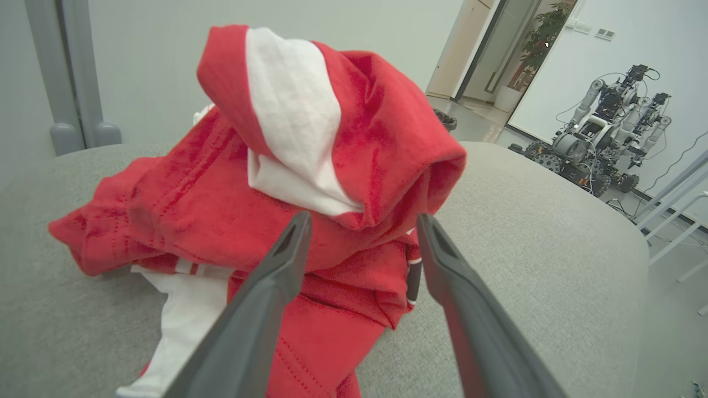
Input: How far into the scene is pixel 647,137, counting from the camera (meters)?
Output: Maybe 2.108 m.
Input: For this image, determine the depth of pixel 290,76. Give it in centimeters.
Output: Its depth is about 10.8 cm.
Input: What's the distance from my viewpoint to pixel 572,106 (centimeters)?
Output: That's 277.6 cm.
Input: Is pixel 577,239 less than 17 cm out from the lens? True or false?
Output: False.
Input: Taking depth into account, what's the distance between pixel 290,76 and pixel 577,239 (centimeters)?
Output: I'd say 50.2 cm.
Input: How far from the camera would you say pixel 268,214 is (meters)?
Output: I'd estimate 0.134 m.
